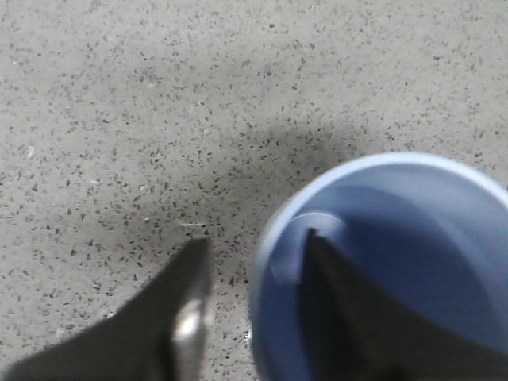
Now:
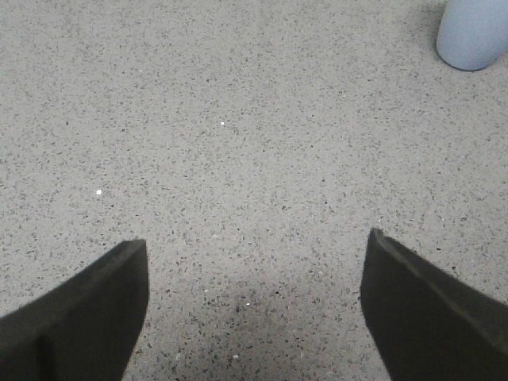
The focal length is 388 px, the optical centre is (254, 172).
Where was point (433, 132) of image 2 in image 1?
out of view
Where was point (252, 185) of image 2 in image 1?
out of view
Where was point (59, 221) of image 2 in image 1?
out of view
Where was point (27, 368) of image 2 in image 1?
on the gripper
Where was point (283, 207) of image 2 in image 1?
out of view
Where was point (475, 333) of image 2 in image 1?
on the gripper
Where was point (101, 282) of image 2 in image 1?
on the gripper
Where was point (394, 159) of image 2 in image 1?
out of view
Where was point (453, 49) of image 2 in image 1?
out of view
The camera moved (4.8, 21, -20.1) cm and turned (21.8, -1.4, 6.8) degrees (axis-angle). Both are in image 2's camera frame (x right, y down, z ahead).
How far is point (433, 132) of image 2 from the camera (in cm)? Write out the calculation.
In image 1: out of view, so can't triangulate
Estimated depth: about 33.8 cm
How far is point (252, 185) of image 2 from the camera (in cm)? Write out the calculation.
In image 1: out of view, so can't triangulate
Estimated depth: about 31.1 cm
